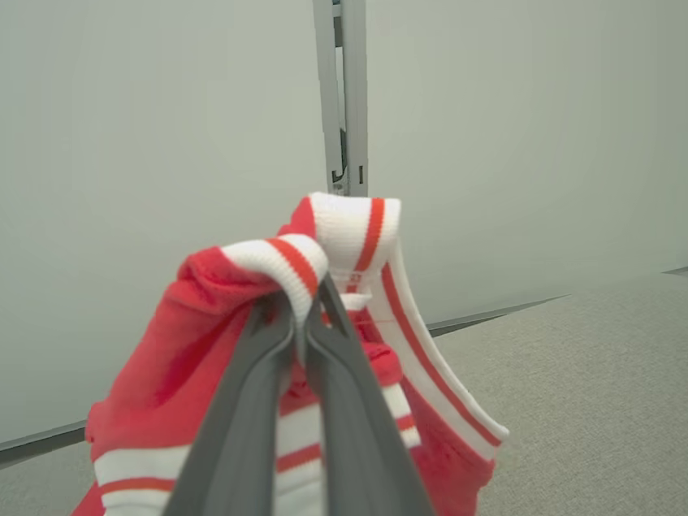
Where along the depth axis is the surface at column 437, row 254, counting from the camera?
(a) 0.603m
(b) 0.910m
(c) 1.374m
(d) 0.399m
b

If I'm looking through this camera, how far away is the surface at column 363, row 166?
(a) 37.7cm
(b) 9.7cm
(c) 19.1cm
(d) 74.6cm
d

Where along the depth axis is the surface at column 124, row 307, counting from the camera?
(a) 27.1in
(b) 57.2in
a

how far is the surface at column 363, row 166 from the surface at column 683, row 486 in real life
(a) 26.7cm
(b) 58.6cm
b

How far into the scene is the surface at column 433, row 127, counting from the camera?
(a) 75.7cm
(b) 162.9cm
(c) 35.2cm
a

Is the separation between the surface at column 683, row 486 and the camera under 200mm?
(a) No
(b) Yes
a

